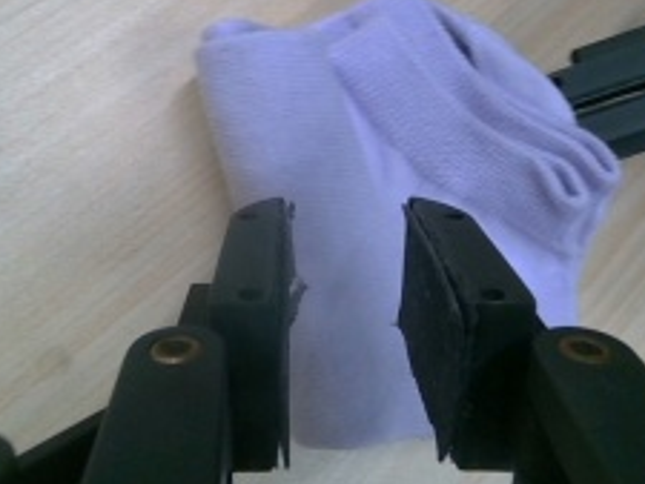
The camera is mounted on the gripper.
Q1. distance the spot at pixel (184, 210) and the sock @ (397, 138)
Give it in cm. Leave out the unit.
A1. 5.0

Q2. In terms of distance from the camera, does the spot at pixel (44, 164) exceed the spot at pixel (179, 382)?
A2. Yes.

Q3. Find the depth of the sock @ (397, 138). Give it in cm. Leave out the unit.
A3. 14.1

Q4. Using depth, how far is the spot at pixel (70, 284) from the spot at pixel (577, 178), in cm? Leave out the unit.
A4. 11.1

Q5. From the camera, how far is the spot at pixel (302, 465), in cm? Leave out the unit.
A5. 14.5

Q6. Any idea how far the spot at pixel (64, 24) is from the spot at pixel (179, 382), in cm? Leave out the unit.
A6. 9.8

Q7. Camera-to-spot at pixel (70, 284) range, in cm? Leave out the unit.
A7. 12.5

